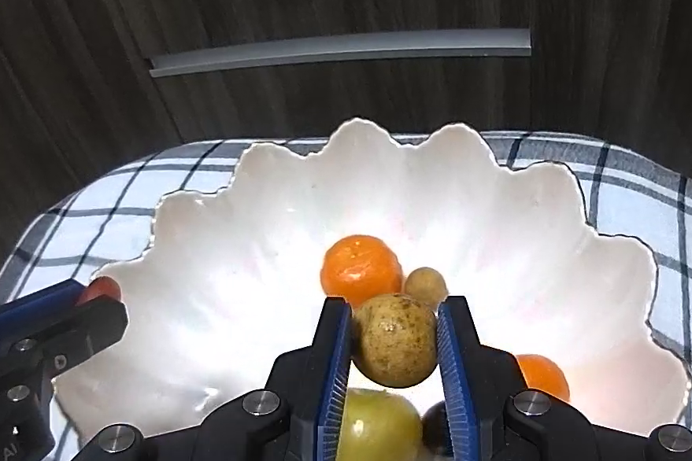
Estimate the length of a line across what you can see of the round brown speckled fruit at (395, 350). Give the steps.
Physical size ≈ 2.5 cm
Endpoints: (395, 293), (395, 389)
Size in pixels = 389 - 293 = 96 px
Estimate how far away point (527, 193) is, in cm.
24.5
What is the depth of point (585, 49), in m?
0.573
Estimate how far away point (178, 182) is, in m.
0.377
